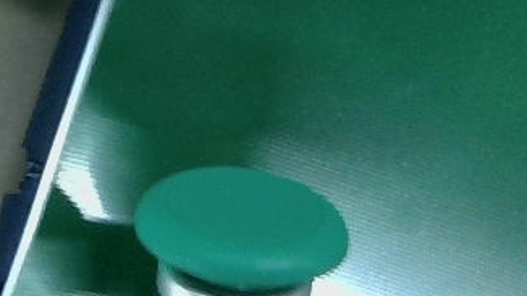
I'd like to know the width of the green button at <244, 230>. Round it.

0.04 m.

